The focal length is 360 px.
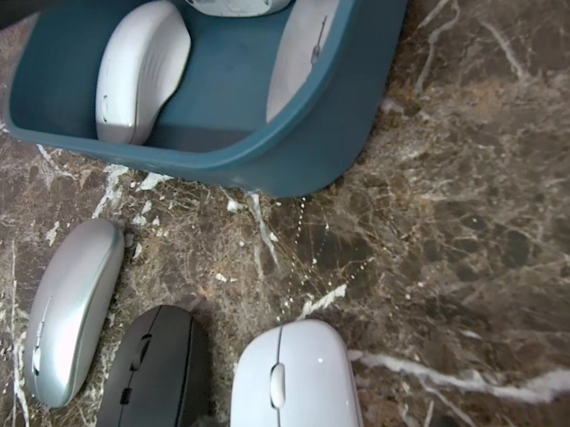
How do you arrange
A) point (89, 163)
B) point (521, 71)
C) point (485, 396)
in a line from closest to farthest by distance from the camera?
1. point (485, 396)
2. point (521, 71)
3. point (89, 163)

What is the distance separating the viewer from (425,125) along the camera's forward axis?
0.164 m

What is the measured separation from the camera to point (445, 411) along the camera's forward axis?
127 mm

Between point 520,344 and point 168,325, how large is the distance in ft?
0.520

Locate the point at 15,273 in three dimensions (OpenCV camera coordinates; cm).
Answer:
(-22.3, 4.8, 32.4)

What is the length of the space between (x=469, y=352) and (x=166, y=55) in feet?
0.827

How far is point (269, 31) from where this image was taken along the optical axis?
238 millimetres

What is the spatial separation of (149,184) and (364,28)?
7.16 inches

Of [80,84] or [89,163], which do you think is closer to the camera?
[80,84]

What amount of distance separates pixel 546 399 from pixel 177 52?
0.277 m

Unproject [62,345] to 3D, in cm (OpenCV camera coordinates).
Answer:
(-13.1, 7.4, 22.6)

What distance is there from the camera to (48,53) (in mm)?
269

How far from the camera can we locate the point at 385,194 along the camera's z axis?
6.50 inches

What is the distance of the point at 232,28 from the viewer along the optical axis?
0.259 metres

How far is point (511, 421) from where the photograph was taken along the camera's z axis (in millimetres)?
115

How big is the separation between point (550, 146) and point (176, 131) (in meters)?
0.218

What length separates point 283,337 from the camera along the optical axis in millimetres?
154

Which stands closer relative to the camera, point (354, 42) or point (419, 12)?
point (354, 42)

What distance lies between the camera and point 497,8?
162 mm

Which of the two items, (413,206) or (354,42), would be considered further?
(413,206)

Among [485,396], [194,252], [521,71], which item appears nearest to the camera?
[485,396]

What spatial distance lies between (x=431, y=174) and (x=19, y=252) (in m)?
0.340

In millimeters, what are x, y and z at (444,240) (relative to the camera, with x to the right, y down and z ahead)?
(67, 10, 145)
